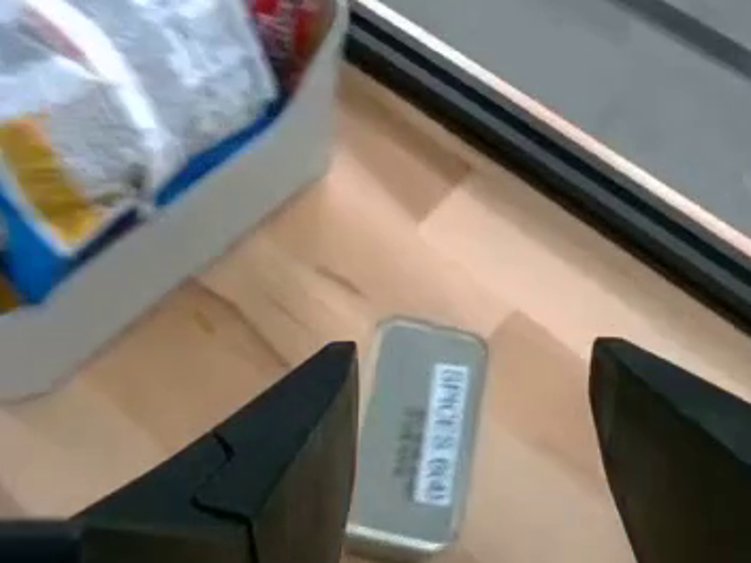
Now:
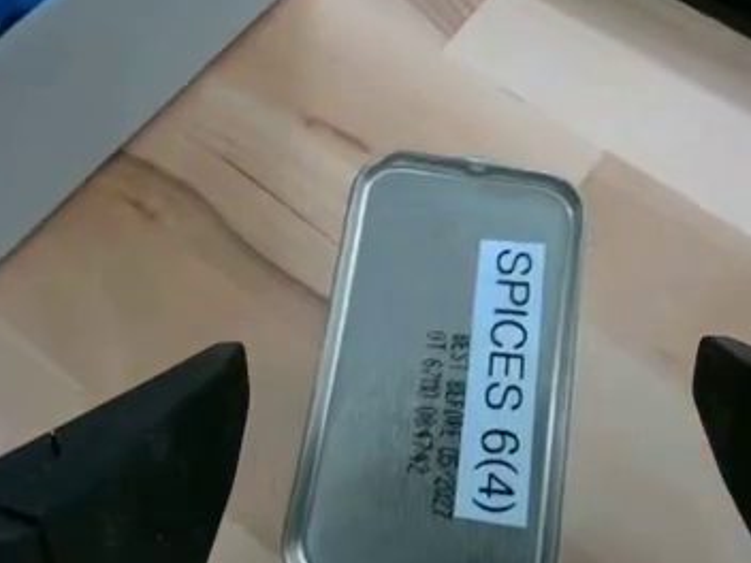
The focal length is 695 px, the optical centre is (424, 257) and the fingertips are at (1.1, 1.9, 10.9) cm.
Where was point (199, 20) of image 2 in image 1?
[260, 201]
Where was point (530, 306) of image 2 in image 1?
[458, 398]
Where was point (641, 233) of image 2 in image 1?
[529, 363]
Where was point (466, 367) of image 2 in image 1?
[424, 427]
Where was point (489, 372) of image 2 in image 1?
[435, 430]
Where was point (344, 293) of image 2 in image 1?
[367, 385]
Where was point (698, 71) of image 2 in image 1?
[578, 261]
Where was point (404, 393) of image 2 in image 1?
[394, 437]
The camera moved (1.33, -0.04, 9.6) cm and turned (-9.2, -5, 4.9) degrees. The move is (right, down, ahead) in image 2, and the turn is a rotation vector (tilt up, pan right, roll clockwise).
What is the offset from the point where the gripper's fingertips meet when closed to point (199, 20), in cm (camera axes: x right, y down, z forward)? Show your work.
Match in image 1: (260, 201)
Lens distortion: small
Corrected for the turn = (260, 201) rotated by (9.2, 5, -4.9) degrees = (311, 100)
Disparity in x = 311 - 199 = 112 px
Pixels from centre = 311 - 424 = -113 px
Depth = (focal length * move right - pixels from centre * move ahead) / disparity = (695 * 1.33 - (-113) * 9.6) / 112 = (924.35 - (-1084.8)) / 112 = 2009.15 / 112 = 17.9 cm
Right of the camera = (x - centre x) * depth / focal length = (199 - 424) * 17.9 / 695 = -5.8 cm
Down from the camera = (y - centre y) * depth / focal length = (20 - 257) * 17.9 / 695 = -6.1 cm
Offset = (right, down, depth) - fingertips = (-5.8, -6.1, 17.9) - (1.1, 1.9, 10.9) = (-6.9, -8.0, 7.0) cm
Between the fingers? no
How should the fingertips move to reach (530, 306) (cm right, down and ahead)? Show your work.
Match in image 1: (458, 398)
Lens distortion: small
Corrected for the turn = (458, 398) rotated by (9.2, 5, -4.9) degrees = (525, 279)
Disparity in y = 279 - 306 = -27 px
Pixels from centre = 279 - 257 = 22 px
Depth = (focal length * move down - pixels from centre * move ahead) / disparity = (695 * (-0.04) - 22 * 9.6) / (-27) = (-27.8 - 211.2) / (-27) = -239 / (-27) = 8.9 cm
Right of the camera = (x - centre x) * depth / focal length = (530 - 424) * 8.9 / 695 = 1.4 cm
Down from the camera = (y - centre y) * depth / focal length = (306 - 257) * 8.9 / 695 = 0.6 cm
Offset = (right, down, depth) - fingertips = (1.4, 0.6, 8.9) - (1.1, 1.9, 10.9) = (0.3, -1.3, -2.0) cm
Between the fingers? no
